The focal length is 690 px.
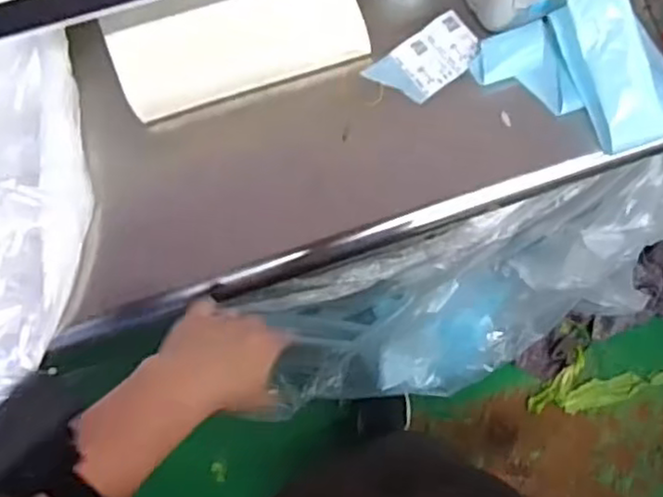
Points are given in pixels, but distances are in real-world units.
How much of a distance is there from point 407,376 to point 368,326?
134mm

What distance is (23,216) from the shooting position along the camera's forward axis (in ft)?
2.194

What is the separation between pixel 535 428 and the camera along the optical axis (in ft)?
4.250

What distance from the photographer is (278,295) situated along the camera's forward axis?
70.2 centimetres

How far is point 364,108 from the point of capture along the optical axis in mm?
681

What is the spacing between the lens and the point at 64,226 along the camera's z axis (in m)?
0.661

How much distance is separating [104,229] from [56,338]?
106 millimetres

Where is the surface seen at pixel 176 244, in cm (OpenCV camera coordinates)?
(-13.7, -0.3, 69.1)

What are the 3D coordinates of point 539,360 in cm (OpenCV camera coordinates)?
(41.1, 22.1, 130.6)

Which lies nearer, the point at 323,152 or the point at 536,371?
the point at 323,152

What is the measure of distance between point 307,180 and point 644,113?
0.326 metres

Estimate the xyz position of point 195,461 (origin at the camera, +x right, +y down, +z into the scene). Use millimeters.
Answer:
(-237, 390, 1330)

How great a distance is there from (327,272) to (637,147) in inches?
12.84

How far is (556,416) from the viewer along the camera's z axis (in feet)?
4.237

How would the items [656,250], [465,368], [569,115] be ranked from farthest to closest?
[656,250] → [465,368] → [569,115]

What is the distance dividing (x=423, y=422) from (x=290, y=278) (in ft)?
2.391

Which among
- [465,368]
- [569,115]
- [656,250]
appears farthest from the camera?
[656,250]

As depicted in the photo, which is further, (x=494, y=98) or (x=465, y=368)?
(x=465, y=368)

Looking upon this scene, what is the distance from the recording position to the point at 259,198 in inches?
27.08

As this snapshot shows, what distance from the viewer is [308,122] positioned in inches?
27.01

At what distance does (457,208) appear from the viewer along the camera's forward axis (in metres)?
0.679

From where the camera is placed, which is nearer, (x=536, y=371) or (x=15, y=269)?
(x=15, y=269)
